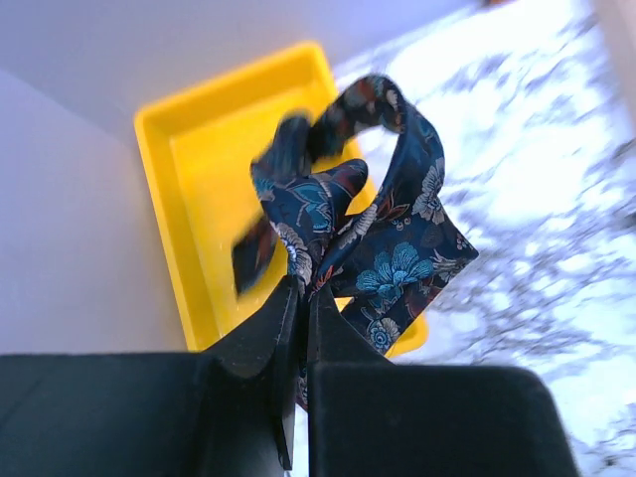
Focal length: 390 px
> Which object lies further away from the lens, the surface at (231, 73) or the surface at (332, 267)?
the surface at (231, 73)
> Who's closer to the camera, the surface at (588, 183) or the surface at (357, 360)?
the surface at (357, 360)
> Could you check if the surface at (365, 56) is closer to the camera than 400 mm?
no
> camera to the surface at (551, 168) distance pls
441 mm
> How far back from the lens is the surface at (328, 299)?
118 mm
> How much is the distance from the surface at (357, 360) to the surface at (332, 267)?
67 mm
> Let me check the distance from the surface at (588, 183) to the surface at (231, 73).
430 mm
